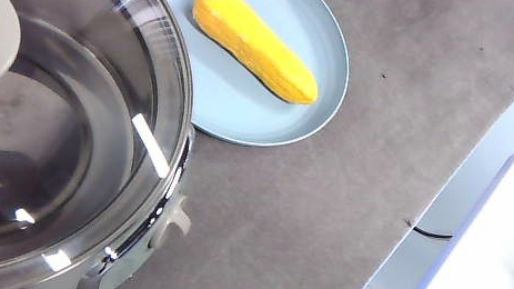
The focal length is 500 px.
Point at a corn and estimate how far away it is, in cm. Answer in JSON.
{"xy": [254, 42], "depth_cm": 44.0}
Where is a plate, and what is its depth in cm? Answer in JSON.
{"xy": [324, 73], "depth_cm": 49.3}
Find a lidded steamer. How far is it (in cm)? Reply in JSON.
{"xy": [119, 267], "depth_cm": 29.0}
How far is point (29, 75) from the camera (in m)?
0.353
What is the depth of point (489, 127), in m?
0.566
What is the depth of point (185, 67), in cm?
30.2
